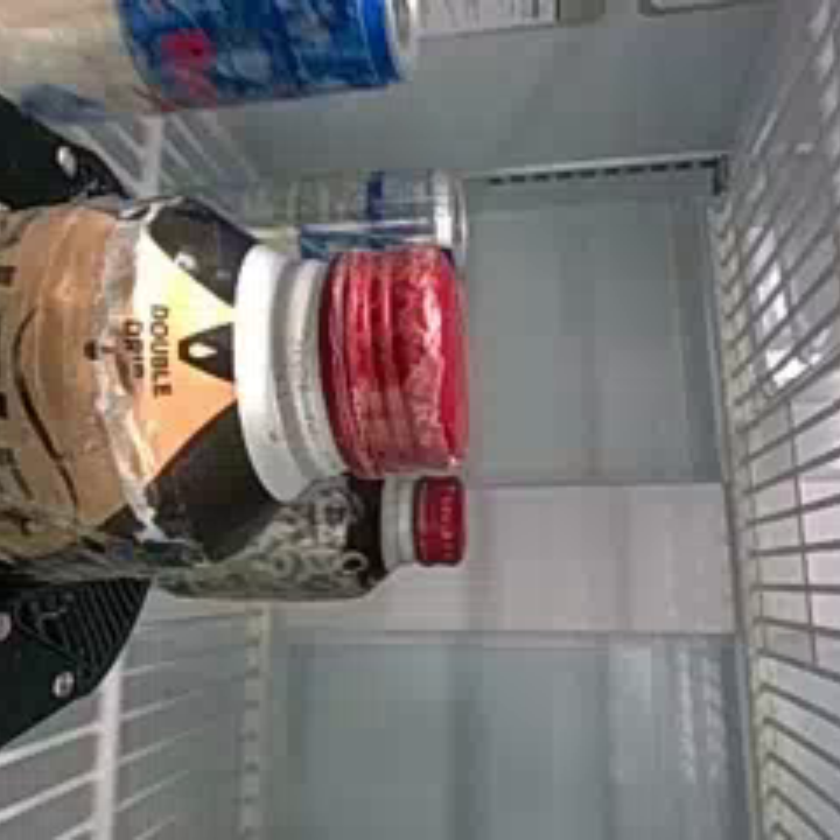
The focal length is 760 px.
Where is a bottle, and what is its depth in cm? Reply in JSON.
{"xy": [82, 379], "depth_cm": 11.2}
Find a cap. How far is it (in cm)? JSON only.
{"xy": [397, 386], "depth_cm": 11.5}
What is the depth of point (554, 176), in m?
0.46
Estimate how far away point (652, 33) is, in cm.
34.5
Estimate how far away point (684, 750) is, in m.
0.42
